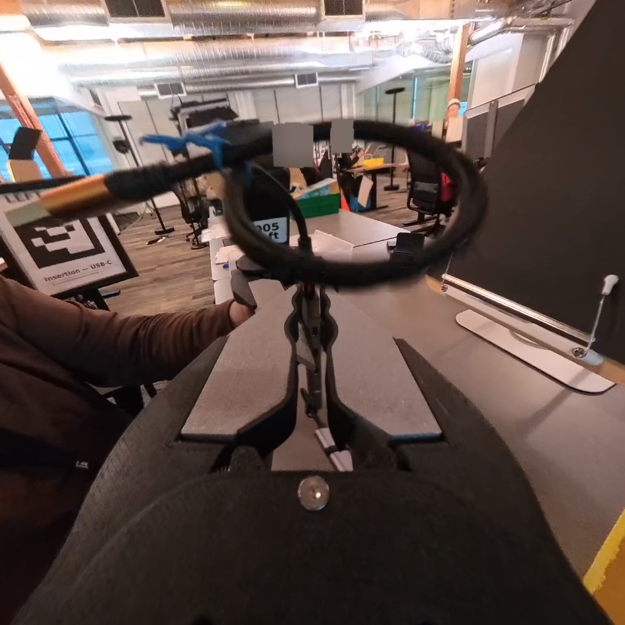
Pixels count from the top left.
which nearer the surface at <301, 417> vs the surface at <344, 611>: the surface at <344, 611>
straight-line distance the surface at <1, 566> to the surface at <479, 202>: 462 mm
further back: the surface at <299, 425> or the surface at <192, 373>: the surface at <299, 425>
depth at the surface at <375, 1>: 3929 mm
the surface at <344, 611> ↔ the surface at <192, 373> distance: 64 mm
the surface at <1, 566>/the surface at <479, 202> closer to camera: the surface at <479, 202>
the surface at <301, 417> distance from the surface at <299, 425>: 12 mm
